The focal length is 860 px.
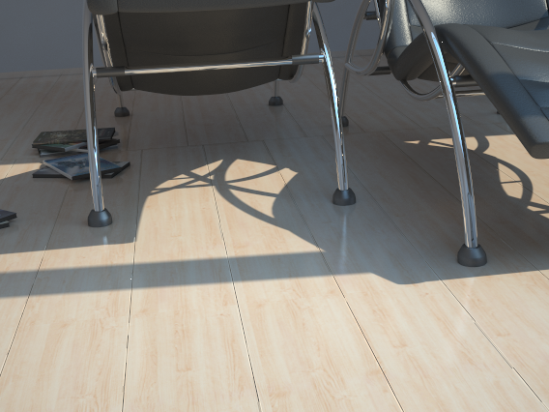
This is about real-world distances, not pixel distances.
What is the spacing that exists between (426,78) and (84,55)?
1.13 metres

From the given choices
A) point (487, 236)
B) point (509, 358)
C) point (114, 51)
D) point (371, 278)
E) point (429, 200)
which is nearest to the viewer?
point (509, 358)

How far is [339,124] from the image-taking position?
8.94 feet

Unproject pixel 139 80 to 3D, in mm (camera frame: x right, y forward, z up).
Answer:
(-485, 3146, 449)

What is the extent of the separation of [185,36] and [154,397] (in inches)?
61.5

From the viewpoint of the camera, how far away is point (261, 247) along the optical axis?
2366mm

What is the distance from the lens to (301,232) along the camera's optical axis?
8.09 feet

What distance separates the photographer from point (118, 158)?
3440 mm

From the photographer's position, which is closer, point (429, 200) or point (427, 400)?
point (427, 400)

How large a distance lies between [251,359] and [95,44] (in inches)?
169

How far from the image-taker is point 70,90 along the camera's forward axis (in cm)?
509

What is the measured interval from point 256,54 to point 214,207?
64 cm

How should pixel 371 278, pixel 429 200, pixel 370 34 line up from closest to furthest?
pixel 371 278 → pixel 429 200 → pixel 370 34

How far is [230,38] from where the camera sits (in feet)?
9.56

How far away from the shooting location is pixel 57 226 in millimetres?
2637

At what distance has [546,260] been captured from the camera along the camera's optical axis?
2.16 metres

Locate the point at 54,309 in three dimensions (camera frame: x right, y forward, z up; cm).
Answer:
(-52, 203, -25)

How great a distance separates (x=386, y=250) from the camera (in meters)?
2.29

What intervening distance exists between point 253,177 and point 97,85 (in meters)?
2.44

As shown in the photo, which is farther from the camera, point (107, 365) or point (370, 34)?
point (370, 34)

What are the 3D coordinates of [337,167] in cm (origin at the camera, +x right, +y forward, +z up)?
(20, 271, 12)

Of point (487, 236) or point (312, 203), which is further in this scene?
point (312, 203)

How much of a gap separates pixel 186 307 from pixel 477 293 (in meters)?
0.68
